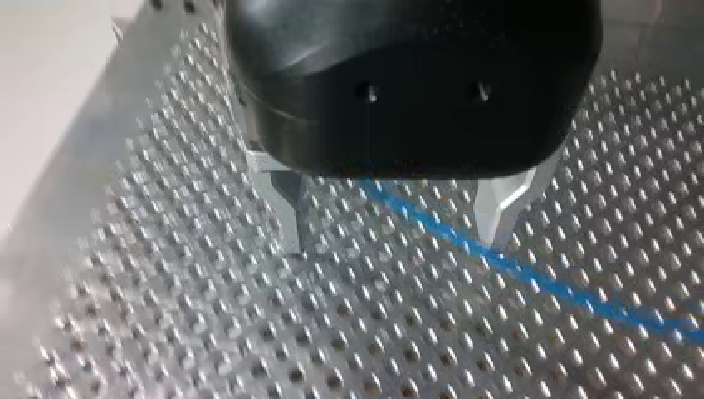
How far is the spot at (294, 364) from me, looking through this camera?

Roughly 0.272 m from the viewpoint.

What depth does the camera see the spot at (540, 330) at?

About 0.289 m from the camera.

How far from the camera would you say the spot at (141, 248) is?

About 0.308 m.

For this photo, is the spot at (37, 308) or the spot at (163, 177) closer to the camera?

The spot at (37, 308) is closer to the camera.

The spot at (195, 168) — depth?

That's 0.343 m.

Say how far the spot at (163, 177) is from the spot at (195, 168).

Straight line: 0.021 m.

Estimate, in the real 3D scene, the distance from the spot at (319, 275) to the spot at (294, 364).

Approximately 0.055 m.

